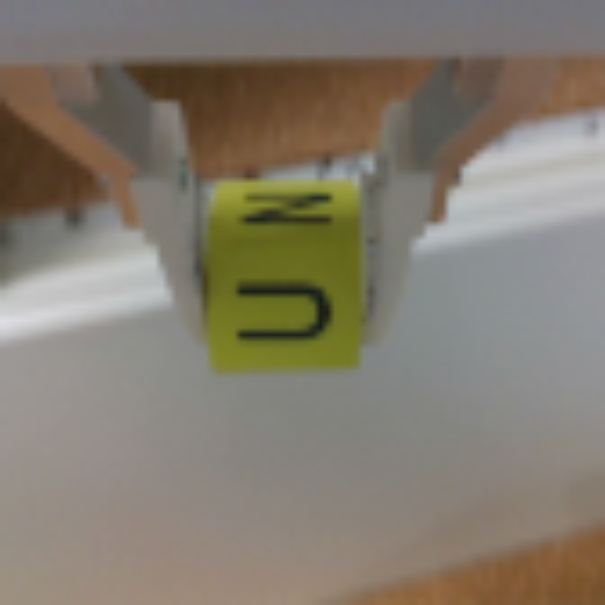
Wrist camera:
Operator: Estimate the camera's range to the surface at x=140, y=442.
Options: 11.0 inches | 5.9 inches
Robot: 11.0 inches
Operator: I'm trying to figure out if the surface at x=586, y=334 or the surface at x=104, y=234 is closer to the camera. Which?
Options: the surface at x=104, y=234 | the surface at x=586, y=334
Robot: the surface at x=104, y=234
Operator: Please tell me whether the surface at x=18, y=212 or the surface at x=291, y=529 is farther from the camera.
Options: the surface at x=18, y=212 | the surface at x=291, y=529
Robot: the surface at x=291, y=529
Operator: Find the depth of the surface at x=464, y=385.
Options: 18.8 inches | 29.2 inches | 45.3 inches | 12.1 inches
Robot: 12.1 inches
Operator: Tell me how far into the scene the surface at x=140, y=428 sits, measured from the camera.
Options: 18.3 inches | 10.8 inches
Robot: 10.8 inches
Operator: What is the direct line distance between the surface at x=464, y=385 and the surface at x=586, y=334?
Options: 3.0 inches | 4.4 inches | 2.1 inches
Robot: 2.1 inches
